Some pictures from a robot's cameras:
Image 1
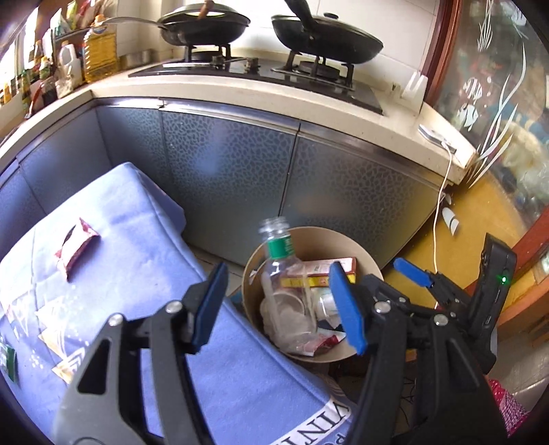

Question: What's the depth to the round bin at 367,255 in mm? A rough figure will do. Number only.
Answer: 314

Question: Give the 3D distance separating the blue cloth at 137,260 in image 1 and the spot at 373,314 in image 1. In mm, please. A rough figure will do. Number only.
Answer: 245

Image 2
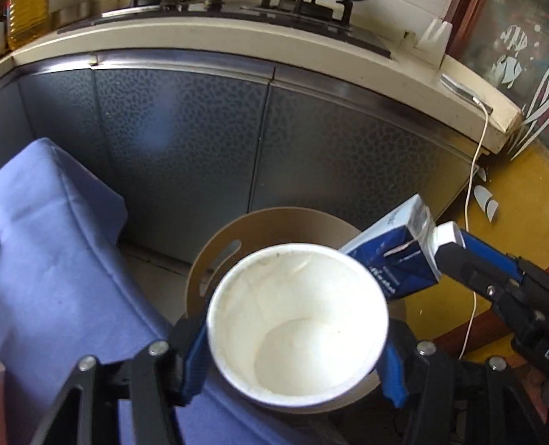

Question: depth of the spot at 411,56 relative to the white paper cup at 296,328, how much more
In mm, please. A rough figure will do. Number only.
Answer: 354

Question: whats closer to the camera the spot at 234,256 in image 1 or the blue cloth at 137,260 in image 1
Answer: blue cloth at 137,260 in image 1

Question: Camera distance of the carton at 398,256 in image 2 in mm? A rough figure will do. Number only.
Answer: 142

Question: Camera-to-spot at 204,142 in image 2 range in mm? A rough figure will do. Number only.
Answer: 449

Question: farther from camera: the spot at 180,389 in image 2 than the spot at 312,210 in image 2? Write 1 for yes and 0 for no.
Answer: 0

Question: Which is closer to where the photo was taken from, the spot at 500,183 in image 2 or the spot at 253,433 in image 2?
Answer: spot at 253,433 in image 2

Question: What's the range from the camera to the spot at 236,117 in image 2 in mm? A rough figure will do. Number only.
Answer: 397

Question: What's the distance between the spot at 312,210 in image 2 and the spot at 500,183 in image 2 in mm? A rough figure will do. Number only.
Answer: 332

